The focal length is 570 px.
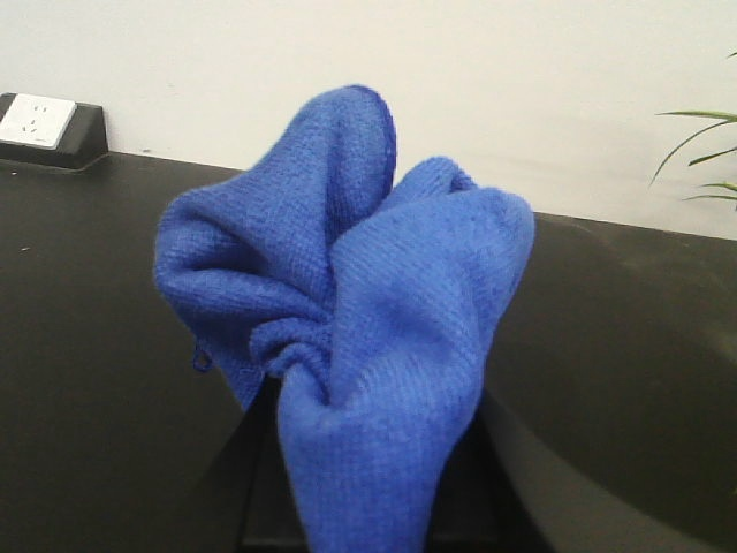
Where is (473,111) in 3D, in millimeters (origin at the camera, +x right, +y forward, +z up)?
(153, 819, 209)

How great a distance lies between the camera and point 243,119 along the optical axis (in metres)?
0.841

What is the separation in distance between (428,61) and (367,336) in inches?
29.79

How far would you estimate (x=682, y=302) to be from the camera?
2.291 ft

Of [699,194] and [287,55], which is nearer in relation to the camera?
[287,55]

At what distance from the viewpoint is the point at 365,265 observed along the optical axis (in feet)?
0.313

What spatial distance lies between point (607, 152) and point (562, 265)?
21.2 cm

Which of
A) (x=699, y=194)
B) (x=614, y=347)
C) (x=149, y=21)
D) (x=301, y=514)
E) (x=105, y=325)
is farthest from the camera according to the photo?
(x=699, y=194)

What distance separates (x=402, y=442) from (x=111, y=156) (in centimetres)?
88.7

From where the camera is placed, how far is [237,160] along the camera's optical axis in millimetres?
873

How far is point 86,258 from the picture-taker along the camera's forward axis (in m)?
0.602

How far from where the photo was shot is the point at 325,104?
119 mm

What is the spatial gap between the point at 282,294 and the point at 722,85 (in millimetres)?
887

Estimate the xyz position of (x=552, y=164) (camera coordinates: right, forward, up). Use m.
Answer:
(0.276, 0.854, 0.138)

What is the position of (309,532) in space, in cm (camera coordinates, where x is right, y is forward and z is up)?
(-0.8, 8.1, -3.9)

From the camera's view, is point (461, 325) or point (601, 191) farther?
point (601, 191)

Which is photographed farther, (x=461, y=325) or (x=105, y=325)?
(x=105, y=325)

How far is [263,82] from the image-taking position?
32.00 inches

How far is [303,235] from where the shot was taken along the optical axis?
10.3 cm

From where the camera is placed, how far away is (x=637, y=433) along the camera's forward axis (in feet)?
1.560

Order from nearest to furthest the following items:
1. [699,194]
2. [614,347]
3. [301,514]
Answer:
[301,514]
[614,347]
[699,194]

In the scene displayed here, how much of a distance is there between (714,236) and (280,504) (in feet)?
3.231

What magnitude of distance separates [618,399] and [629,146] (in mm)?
461
